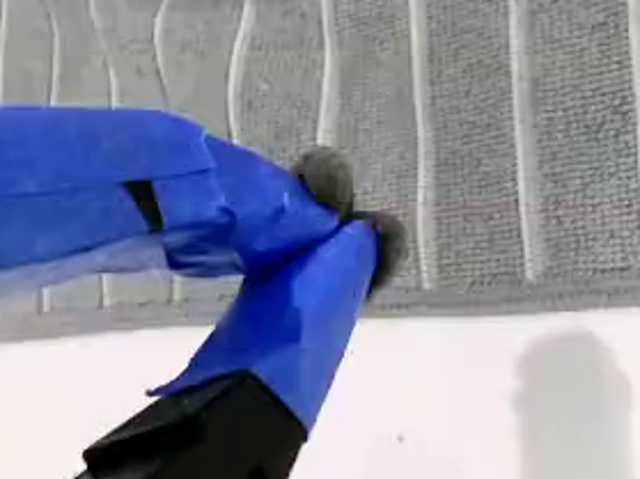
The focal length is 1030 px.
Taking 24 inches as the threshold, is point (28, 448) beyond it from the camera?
no
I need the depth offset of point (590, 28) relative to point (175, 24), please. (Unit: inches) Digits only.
-3.0
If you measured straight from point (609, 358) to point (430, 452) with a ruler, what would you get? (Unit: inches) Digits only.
1.6
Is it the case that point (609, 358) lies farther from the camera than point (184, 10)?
no
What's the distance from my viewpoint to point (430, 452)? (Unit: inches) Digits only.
7.8
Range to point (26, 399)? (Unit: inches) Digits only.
10.8
